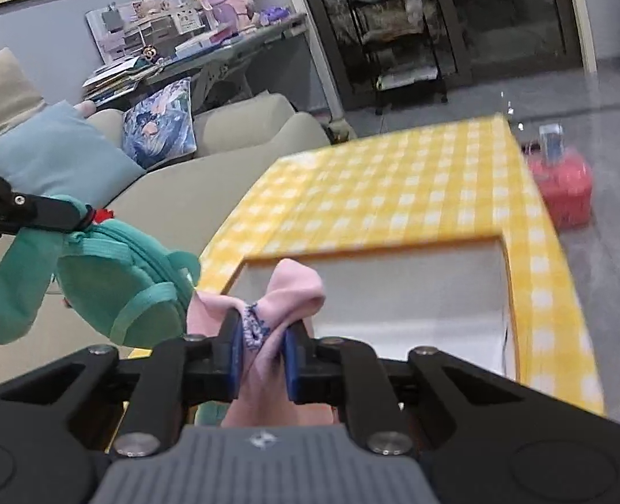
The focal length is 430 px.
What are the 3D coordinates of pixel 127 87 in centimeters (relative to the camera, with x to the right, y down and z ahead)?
(-74.0, -66.9, 155.9)

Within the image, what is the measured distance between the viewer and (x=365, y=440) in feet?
0.21

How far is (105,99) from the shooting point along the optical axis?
1.60 metres

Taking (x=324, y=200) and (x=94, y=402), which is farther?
(x=324, y=200)

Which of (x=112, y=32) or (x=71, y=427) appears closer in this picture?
(x=71, y=427)

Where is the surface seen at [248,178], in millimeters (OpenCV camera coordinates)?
(-156, -186, 1079)

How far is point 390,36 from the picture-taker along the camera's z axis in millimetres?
2204

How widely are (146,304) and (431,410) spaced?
0.20 metres

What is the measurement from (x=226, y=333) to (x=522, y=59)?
9.332 ft

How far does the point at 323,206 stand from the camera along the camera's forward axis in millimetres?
805

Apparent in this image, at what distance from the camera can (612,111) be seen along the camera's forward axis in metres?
1.59

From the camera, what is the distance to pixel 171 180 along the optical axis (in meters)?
1.23

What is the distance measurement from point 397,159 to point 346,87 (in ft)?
6.40

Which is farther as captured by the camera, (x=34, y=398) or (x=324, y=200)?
(x=324, y=200)

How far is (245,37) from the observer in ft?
5.19

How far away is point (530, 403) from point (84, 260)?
228mm

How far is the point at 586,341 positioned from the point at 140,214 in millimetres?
1019

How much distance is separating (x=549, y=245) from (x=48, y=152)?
4.279ft

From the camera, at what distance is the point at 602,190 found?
1.19 m

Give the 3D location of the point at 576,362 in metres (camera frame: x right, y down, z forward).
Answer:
(0.268, 0.114, 0.362)

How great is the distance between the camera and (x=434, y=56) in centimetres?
228.6

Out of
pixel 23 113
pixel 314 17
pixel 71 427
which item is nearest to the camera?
pixel 71 427

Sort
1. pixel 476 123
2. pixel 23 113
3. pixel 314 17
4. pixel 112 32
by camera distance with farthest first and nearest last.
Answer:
1. pixel 314 17
2. pixel 112 32
3. pixel 23 113
4. pixel 476 123
